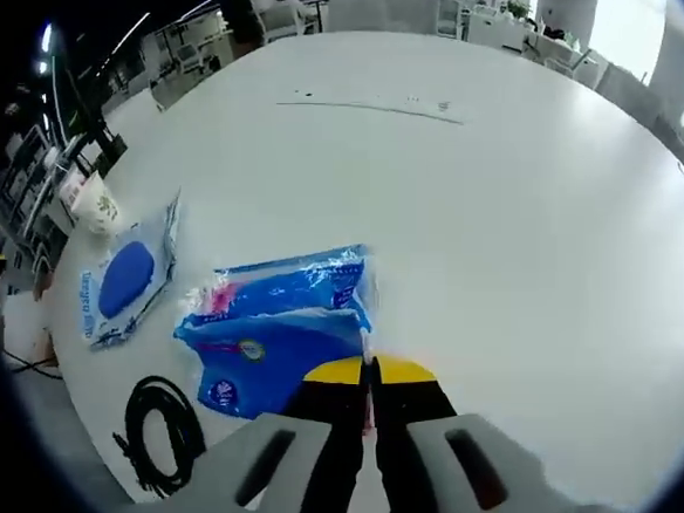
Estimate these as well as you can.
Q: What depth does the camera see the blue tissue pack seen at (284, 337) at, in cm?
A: 13.0 centimetres
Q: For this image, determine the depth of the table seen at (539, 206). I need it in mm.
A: 176 millimetres
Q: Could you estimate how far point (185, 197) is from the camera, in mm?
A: 250 millimetres
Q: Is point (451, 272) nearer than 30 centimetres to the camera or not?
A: yes
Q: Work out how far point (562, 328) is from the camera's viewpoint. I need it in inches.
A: 4.9 inches
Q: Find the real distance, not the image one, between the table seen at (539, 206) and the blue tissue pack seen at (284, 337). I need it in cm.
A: 24.0 centimetres
